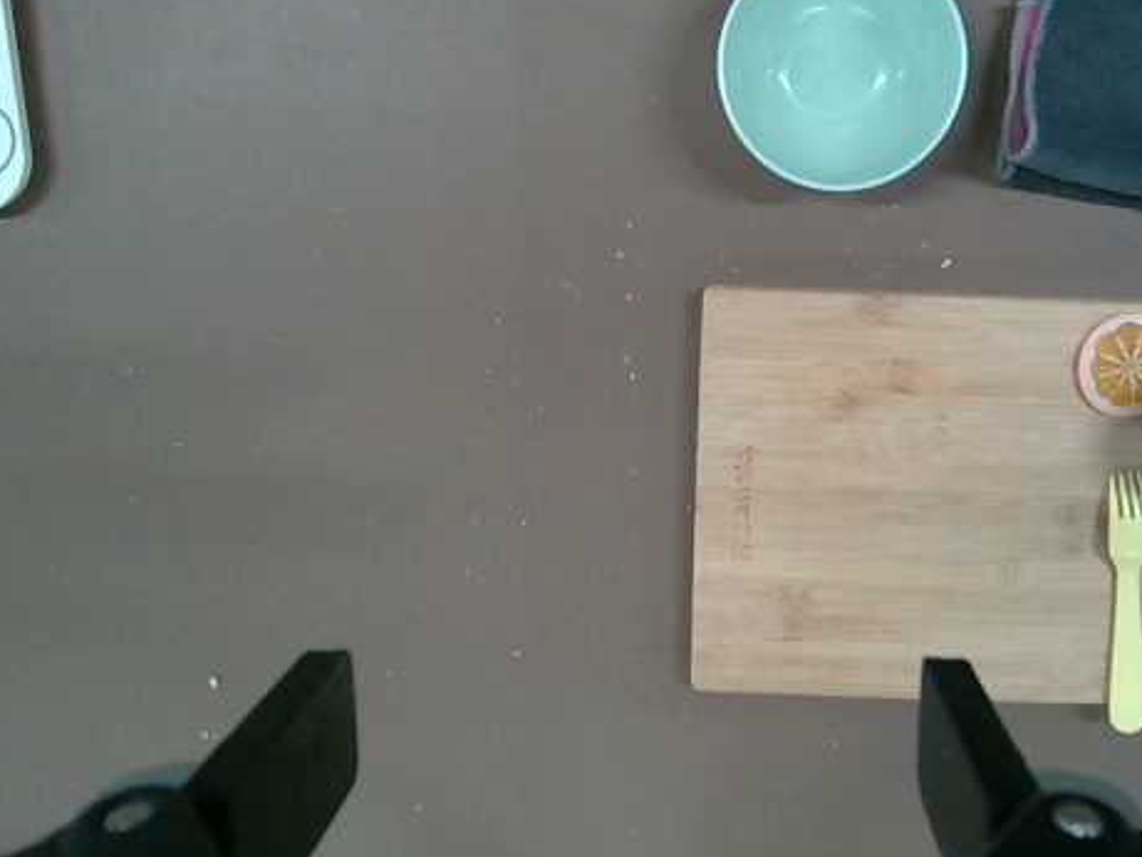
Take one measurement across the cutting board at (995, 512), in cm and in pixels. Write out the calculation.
Physical size ≈ 23.2 cm
Opposite edges: (989, 690), (1004, 297)
Apparent size = √((1004 − 989)² + (690 − 297)²) = 393 px
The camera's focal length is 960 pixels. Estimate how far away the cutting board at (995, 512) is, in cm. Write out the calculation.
Depth = focal length × physical size ÷ apparent size = 960 × 23.2 ÷ 393 = 56.7 cm
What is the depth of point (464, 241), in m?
0.531
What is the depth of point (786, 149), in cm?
48.9
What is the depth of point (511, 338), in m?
0.540
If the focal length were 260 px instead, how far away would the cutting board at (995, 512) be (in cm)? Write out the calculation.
Depth = focal length × physical size ÷ apparent size = 260 × 23.2 ÷ 393 = 15.3 cm
